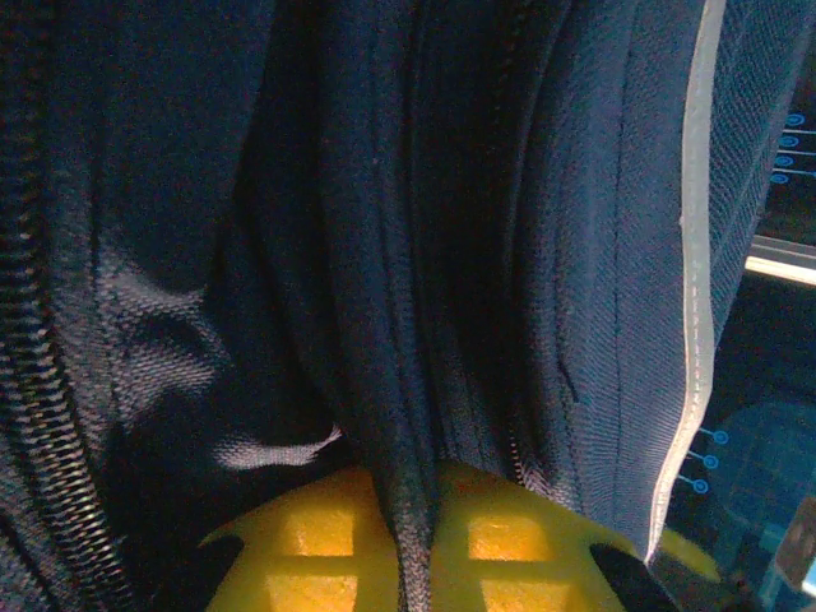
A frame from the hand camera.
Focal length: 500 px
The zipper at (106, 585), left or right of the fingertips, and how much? Probably 4.8 cm to the left.
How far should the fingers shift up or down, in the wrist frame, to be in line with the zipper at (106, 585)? Go 0.2 cm down.
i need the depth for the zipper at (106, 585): Looks like 7.7 cm.
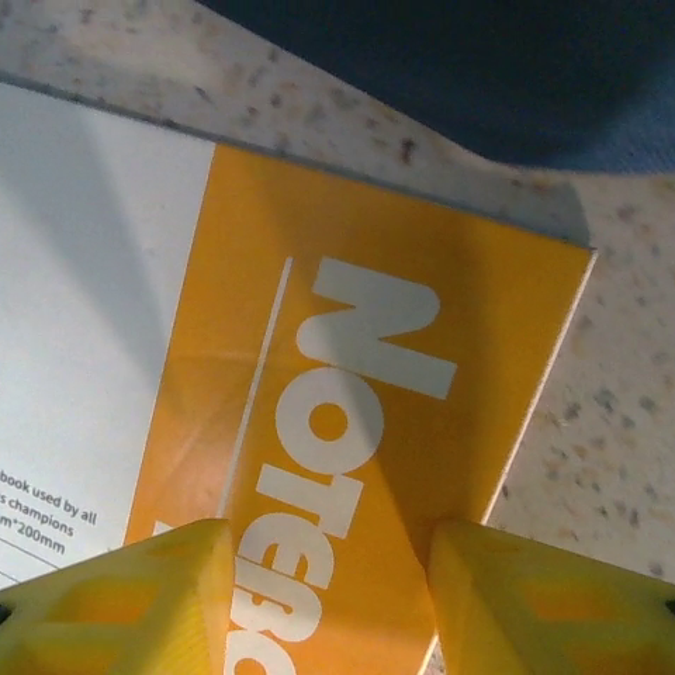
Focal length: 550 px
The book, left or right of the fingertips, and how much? Probably 3.4 cm to the left.
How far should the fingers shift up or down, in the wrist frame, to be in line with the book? Go 3.0 cm up.
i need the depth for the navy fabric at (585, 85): Looks like 7.4 cm.
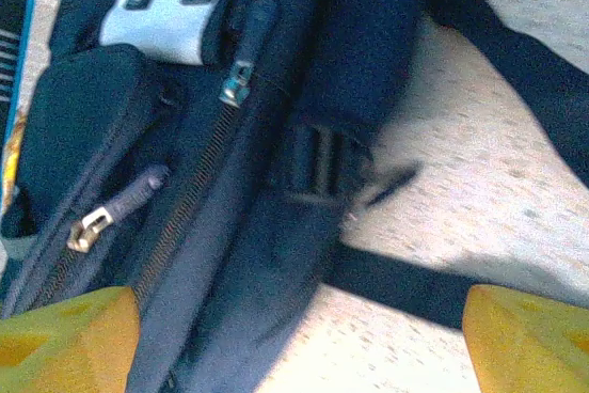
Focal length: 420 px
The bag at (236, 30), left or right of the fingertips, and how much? Probably 2.7 cm to the left.
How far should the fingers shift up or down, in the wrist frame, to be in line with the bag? Go 3.9 cm up.
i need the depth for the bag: Looks like 18.4 cm.
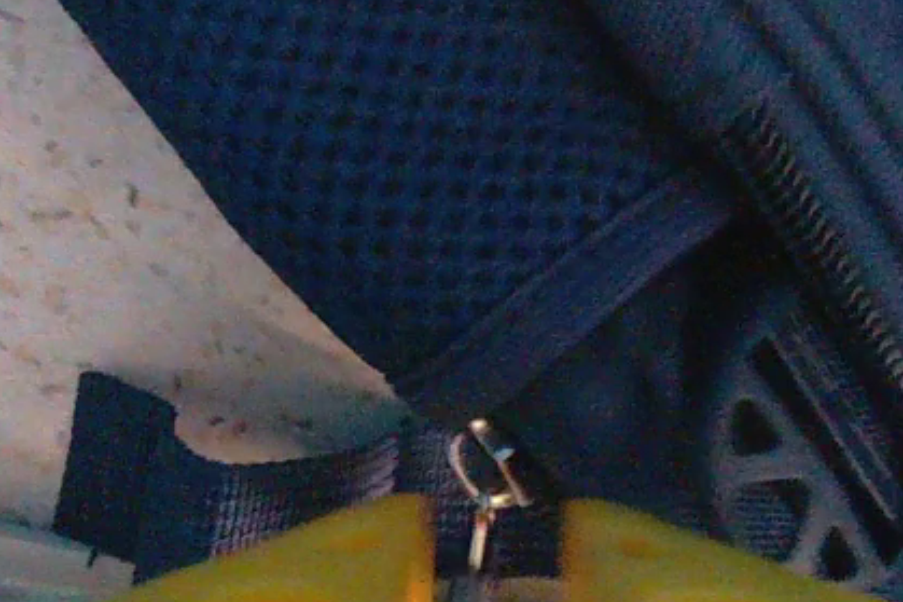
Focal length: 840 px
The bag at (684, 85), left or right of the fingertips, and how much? Probably 1.8 cm to the right.
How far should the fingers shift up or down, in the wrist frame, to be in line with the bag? Go 4.8 cm up.
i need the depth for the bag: Looks like 8.3 cm.
